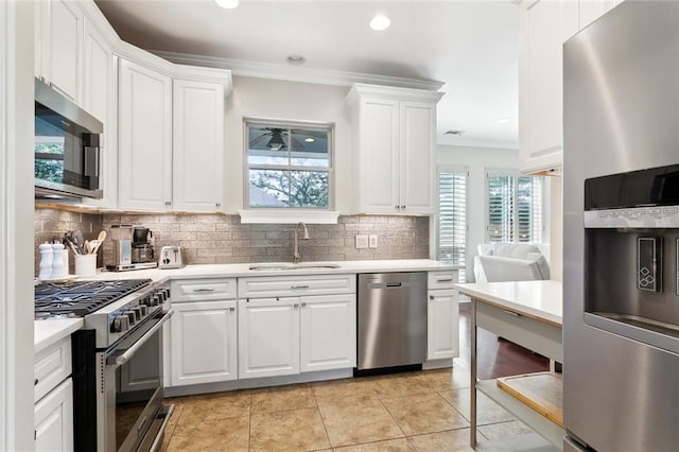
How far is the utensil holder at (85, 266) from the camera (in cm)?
227.9
